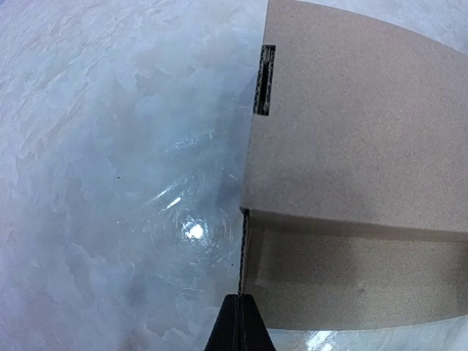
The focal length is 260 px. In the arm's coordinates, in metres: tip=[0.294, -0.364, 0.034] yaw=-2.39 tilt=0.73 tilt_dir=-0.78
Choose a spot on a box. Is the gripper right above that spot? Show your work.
Box: pixel (355, 204)
Where the gripper would land: (239, 293)
Error right in the picture: about 0.041 m
Error up in the picture: about 0.035 m
Picture right, in the arm's axes = (cos(yaw), sin(yaw)) = (cos(-2.39), sin(-2.39)) = (-0.731, -0.683)
Picture up, in the arm's axes = (-sin(yaw), cos(yaw)) = (0.683, -0.731)
Move = error right * picture right + error up * picture up = 0.041 * (-0.731, -0.683) + 0.035 * (0.683, -0.731) = (-0.006, -0.054) m
Goal = tip + move = (0.294, -0.364) + (-0.006, -0.054) = (0.288, -0.418) m
Distance to move = sqrt((-0.006)^2 + (-0.054)^2) = 0.054 m
Lined up (within 0.02 m)? 0.054 >= 0.02, so no
